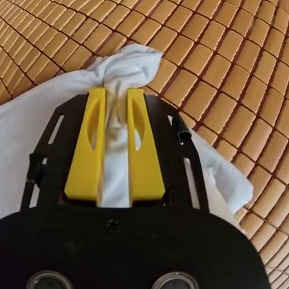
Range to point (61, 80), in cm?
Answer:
15.7 centimetres.
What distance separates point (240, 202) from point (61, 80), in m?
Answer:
0.208 metres.
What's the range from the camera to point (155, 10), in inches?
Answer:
6.2 inches.
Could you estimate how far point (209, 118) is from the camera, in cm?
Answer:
15.4 centimetres.
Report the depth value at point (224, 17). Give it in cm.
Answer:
15.0 centimetres.
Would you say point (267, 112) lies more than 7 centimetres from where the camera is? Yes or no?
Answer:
Yes.
